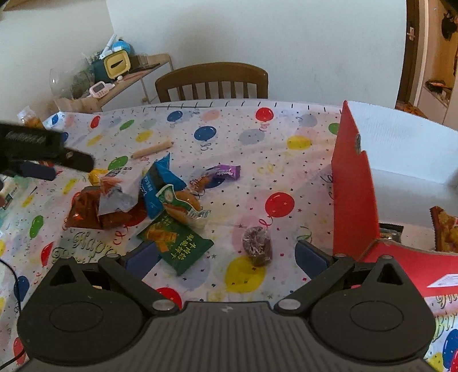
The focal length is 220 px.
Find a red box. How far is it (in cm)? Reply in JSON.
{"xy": [355, 195], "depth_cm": 16.4}
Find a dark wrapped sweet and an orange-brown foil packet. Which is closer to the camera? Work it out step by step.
Dark wrapped sweet: pixel (258, 243), depth ≈ 19.8 cm
Orange-brown foil packet: pixel (86, 212), depth ≈ 23.4 cm
Comparison: 19.8 < 23.4
Closer to the camera: dark wrapped sweet
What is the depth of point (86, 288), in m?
0.055
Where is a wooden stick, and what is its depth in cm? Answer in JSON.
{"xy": [152, 149], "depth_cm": 37.6}
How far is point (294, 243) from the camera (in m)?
0.221
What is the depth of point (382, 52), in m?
0.672
